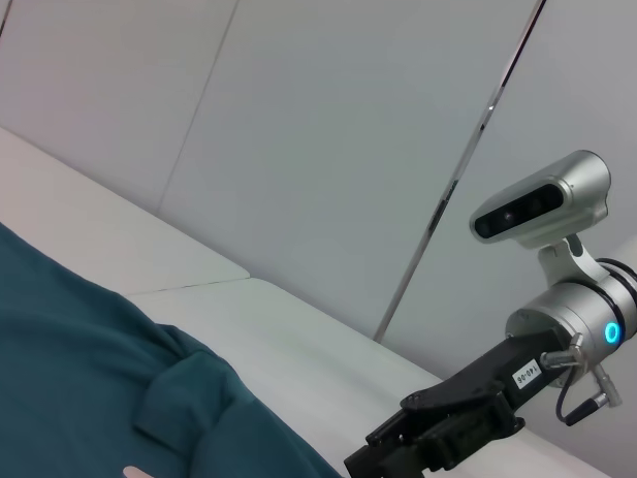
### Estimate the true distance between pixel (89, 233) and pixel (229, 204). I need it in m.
about 0.220m

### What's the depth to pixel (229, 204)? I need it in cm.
about 89.3cm

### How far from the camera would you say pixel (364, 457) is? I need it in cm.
about 39.8cm

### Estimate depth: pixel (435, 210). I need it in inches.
about 31.2in

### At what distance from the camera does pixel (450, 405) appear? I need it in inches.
about 15.5in

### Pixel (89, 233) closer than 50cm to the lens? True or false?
false

